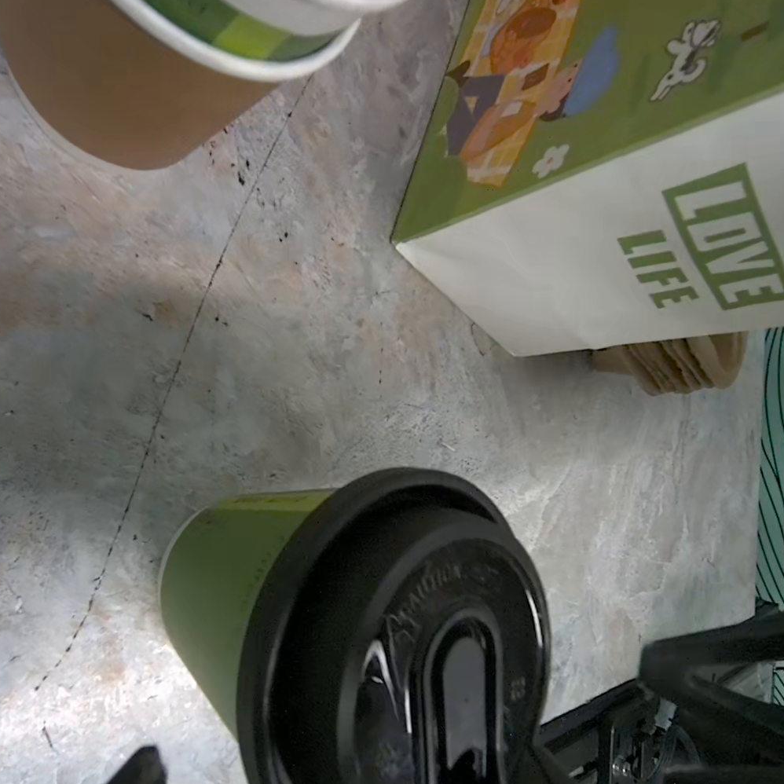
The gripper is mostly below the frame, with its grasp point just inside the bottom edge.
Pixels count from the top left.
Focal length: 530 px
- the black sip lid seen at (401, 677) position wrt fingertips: right: 1.3 cm / up: 0.4 cm / forward: 1.7 cm
